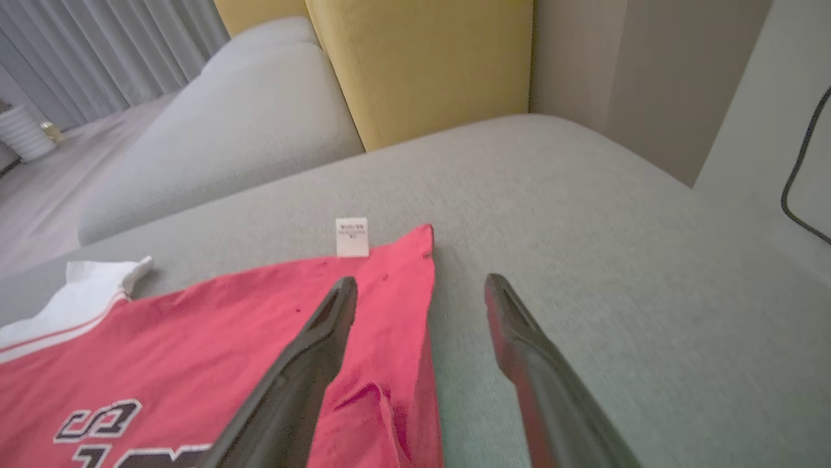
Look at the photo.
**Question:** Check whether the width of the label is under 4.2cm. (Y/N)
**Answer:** Y.

